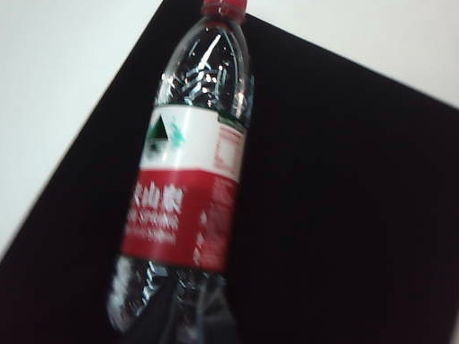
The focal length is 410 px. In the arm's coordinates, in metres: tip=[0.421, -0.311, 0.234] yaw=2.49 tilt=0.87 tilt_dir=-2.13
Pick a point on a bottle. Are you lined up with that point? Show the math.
Bottle: at (178, 227)
Going straight down, the gripper lands at: (243, 286)
Offset right in the picture: about -0.030 m
Offset up in the picture: about 0.029 m
Picture right, in the arm's axes = (cos(yaw), sin(yaw)) = (cos(2.49), sin(2.49)) = (-0.795, 0.606)
Picture up, in the arm's axes = (-sin(yaw), cos(yaw)) = (-0.606, -0.795)
Move = offset right * picture right + offset up * picture up = -0.030 * (-0.795, 0.606) + 0.029 * (-0.606, -0.795) = (0.006, -0.041) m
Target = tip + move = (0.421, -0.311) + (0.006, -0.041) = (0.427, -0.352) m
Distance to move = sqrt(0.006^2 + (-0.041)^2) = 0.041 m
Lined up (within 0.02 m)? 0.041 >= 0.02, so no
